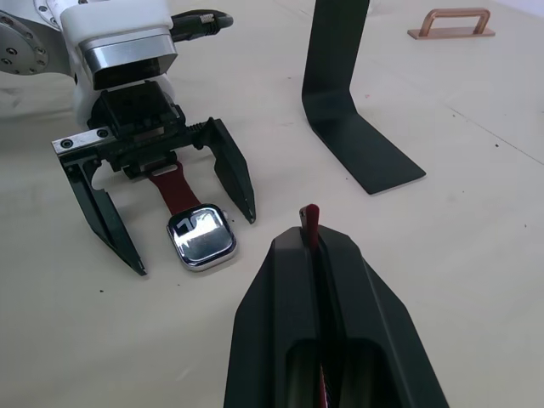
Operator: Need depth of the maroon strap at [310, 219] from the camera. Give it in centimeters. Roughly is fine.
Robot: Approximately 9 cm
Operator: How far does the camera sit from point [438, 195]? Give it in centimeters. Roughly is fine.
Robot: Approximately 25 cm
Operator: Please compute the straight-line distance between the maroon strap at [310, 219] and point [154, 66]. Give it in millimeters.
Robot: Approximately 145 mm
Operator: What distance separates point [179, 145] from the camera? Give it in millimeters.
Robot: Approximately 233 mm
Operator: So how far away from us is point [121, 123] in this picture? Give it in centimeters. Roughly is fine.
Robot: Approximately 20 cm
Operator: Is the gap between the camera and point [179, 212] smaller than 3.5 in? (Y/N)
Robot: N
